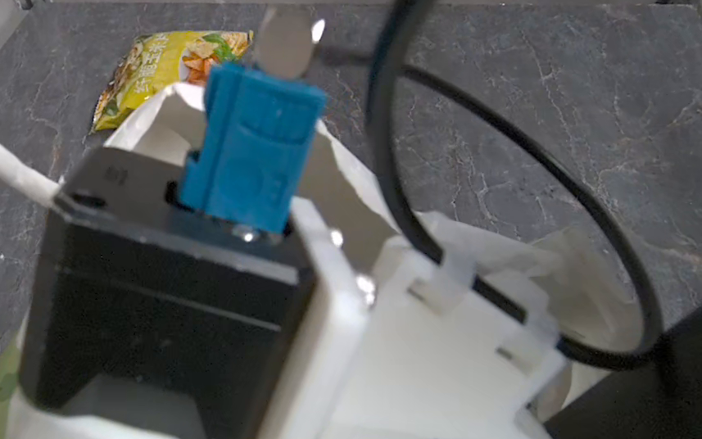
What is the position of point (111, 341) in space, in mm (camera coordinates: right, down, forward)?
(-26, 12, 55)

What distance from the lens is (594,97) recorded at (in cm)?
55.1

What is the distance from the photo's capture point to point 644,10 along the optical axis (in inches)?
24.85

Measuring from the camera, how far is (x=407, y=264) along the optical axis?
0.260ft

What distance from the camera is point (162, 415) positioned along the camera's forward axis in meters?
0.059

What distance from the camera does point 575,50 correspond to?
0.592 m

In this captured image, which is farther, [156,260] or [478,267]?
[478,267]

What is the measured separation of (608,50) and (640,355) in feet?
1.739

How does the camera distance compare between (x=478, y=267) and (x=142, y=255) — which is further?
(x=478, y=267)

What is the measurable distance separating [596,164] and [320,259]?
1.543 feet

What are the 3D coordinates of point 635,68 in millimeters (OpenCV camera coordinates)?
(222, -114, 575)

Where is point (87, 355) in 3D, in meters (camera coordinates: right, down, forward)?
(-0.029, 0.014, 0.055)

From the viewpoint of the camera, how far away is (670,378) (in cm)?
10.7

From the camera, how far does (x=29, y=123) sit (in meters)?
0.510

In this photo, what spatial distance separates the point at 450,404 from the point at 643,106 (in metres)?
0.513

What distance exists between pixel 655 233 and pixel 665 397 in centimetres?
38.5

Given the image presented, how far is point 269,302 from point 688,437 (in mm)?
73

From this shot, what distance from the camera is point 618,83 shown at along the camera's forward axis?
1.843ft

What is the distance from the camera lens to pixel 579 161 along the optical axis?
0.502 metres

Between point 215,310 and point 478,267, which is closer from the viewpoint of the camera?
point 215,310
